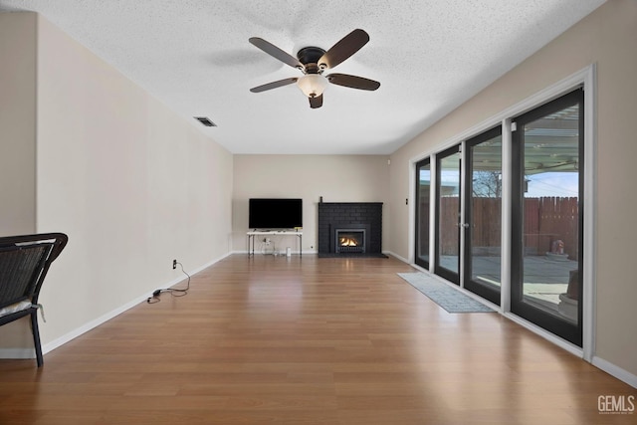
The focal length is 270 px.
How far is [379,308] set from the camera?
9.71 feet

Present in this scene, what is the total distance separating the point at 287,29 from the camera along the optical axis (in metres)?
2.13

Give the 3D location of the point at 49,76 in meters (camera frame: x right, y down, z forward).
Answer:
(-2.02, -1.02, 2.03)

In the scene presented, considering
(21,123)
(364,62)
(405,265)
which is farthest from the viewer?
(405,265)

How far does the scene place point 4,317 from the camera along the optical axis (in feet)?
5.24

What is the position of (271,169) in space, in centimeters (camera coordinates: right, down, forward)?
(-119, -108, 680)

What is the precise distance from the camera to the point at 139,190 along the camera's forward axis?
3072 millimetres

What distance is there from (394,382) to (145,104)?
3723 millimetres

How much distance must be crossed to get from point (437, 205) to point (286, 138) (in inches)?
120

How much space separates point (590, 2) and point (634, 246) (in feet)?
5.33

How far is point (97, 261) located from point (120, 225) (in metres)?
0.44

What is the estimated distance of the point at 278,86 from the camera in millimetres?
2615

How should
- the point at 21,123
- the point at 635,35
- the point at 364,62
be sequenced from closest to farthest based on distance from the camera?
the point at 635,35, the point at 21,123, the point at 364,62

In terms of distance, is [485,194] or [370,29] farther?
[485,194]

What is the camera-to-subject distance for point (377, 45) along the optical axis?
2322mm

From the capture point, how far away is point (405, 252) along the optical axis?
5750 millimetres

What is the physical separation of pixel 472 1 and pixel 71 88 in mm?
3115

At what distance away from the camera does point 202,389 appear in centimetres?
160

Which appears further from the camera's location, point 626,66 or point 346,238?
point 346,238

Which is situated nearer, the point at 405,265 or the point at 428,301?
the point at 428,301

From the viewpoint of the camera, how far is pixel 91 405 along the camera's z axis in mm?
1462

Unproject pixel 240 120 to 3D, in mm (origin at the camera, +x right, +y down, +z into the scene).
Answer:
(-1224, -1434, 4238)

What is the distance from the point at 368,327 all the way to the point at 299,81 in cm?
235
